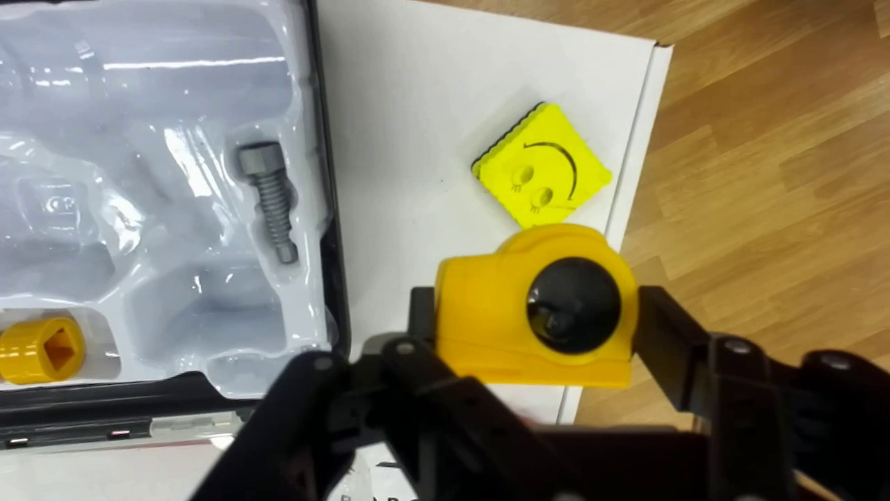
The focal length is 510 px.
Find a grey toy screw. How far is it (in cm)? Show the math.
Pixel: (261, 157)
Opposite edges: (257, 144), (292, 262)
Span in the image = sqrt((292 - 257)^2 + (262 - 144)^2) = 123 px
Real span ≈ 5.3 cm
Distance from the camera = focal length * real span / span in the image = 510 * 5.3 / 123 = 22.0 cm
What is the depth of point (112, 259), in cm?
24.3
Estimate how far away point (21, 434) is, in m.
0.25
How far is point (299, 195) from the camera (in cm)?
21.7
